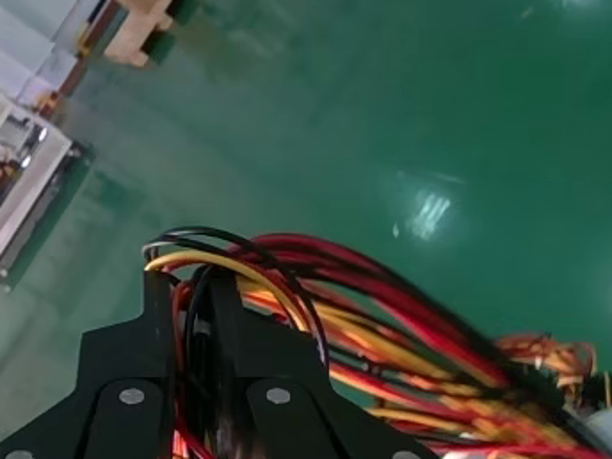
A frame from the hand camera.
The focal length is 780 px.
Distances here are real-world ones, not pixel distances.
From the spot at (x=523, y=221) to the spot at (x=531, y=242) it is 3 in.
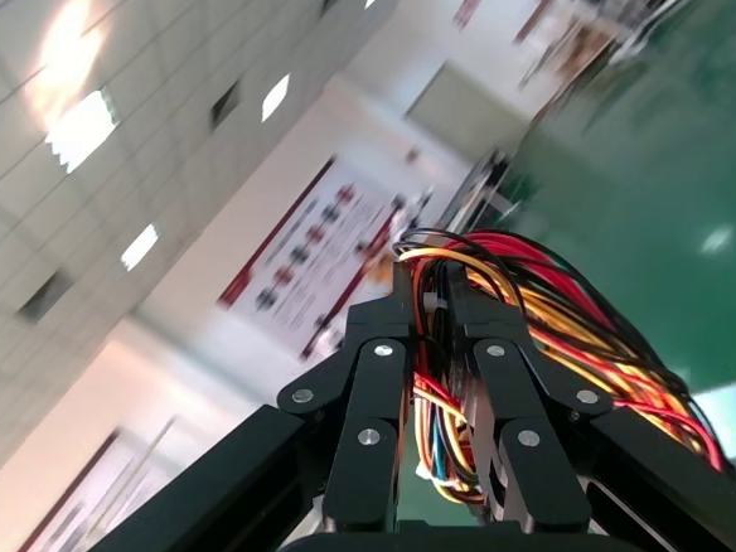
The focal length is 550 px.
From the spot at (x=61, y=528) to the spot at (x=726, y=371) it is 282 in.
